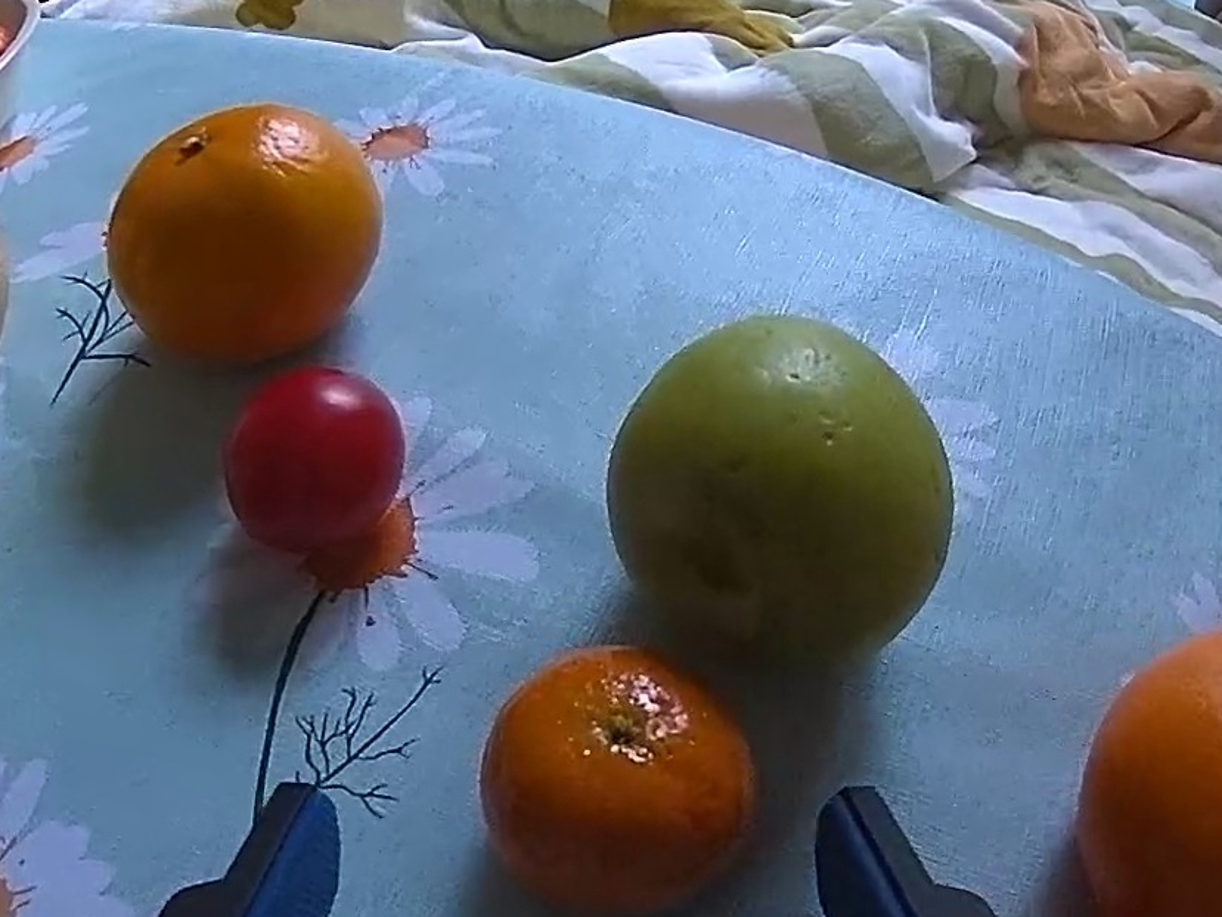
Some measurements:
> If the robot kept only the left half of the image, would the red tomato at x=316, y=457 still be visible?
yes
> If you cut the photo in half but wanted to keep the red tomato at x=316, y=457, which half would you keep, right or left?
left
